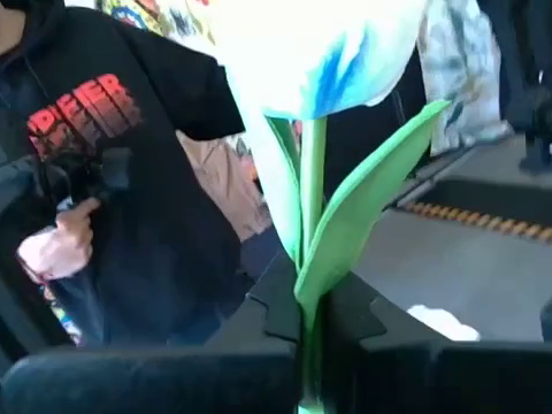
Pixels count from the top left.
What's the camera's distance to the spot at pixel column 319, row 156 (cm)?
roughly 8.2 cm
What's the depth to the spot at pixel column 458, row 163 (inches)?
roughly 131.3 in
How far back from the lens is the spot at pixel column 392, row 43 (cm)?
roughly 7.8 cm
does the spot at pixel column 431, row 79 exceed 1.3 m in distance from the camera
yep
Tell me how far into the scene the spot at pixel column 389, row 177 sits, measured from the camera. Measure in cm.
roughly 8.1 cm
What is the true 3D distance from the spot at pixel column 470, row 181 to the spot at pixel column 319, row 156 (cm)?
roughly 322.9 cm
